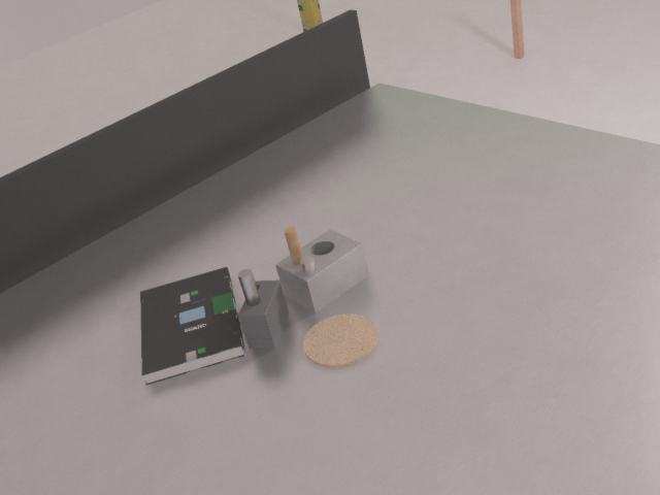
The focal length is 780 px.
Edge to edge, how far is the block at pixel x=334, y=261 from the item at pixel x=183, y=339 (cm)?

~7.0cm.

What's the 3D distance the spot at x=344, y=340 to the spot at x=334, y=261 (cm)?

~11.9cm.

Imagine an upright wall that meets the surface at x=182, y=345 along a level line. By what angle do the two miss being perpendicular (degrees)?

~0°.

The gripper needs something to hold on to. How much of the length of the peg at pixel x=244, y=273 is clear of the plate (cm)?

~4.7cm.

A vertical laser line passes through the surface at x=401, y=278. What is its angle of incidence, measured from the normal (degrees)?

~0°.

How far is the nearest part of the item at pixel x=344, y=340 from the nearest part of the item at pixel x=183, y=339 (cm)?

~7.7cm.

